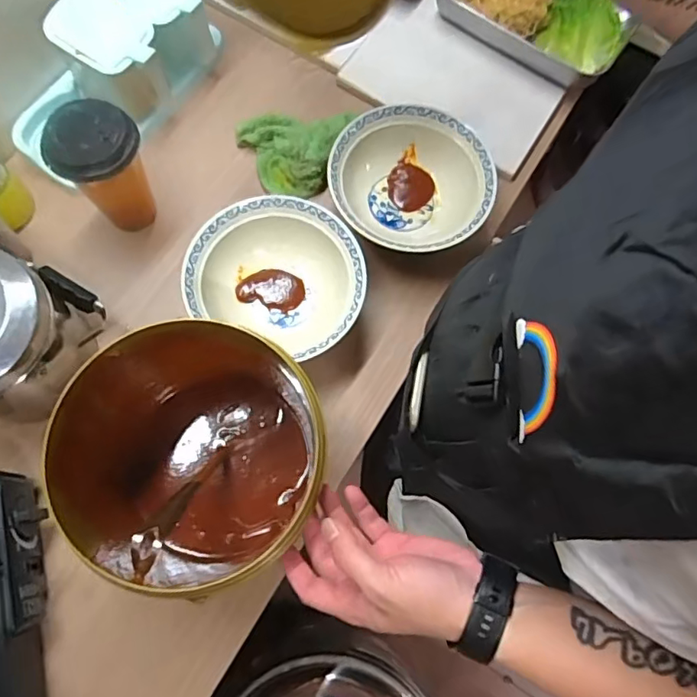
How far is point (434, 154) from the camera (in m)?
0.605
